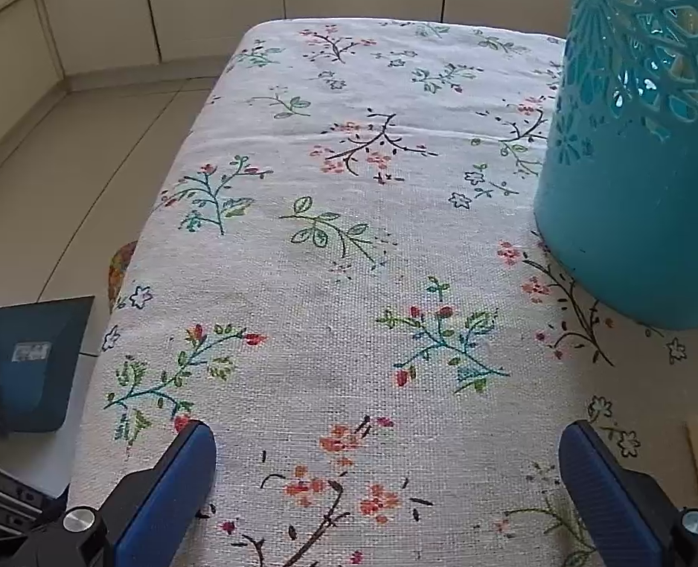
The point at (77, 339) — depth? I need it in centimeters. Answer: 63.3 cm.
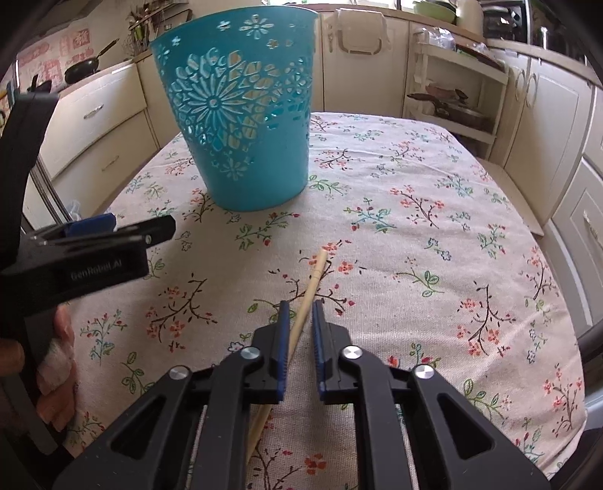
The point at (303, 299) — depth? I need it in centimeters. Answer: 13.5 cm.
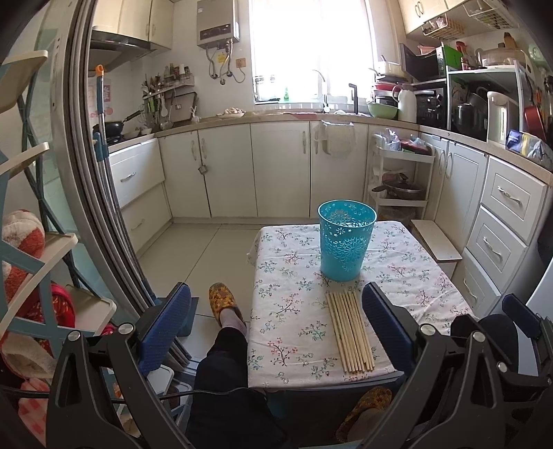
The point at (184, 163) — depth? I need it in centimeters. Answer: 138.7 cm.
